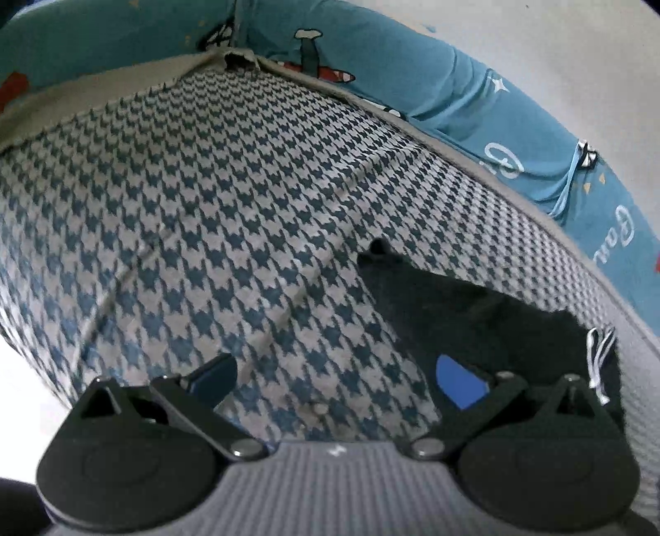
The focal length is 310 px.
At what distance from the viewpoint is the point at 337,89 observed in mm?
426

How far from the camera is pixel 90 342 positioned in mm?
141

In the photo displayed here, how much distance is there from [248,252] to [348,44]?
0.444m

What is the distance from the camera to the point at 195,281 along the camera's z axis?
187 millimetres

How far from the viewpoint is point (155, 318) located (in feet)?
0.539

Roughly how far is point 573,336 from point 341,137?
36.9cm

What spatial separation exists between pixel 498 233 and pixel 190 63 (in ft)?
1.696

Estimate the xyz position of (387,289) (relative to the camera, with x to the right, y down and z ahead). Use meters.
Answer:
(0.039, 0.004, 0.234)

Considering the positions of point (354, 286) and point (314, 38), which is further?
point (314, 38)

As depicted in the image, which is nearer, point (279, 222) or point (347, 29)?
point (279, 222)

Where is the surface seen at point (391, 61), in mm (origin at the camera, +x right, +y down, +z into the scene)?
(91, -375, 411)

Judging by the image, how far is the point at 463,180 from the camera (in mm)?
417

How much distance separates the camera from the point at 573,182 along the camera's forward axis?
40.2 centimetres

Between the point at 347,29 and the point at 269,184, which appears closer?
the point at 269,184

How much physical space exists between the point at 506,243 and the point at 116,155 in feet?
1.499

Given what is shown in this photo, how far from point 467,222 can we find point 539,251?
15.0 centimetres

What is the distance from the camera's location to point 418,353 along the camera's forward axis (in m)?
0.215

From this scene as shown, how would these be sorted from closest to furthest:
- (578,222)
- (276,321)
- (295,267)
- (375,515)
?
1. (375,515)
2. (276,321)
3. (295,267)
4. (578,222)

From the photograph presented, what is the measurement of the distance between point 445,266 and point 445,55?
0.379 meters

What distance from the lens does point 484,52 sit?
40.6 centimetres

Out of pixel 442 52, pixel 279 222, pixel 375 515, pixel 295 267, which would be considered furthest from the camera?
pixel 442 52

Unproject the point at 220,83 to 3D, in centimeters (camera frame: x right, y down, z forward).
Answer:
(-16.8, -28.8, 35.0)

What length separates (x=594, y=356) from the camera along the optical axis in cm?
26.1
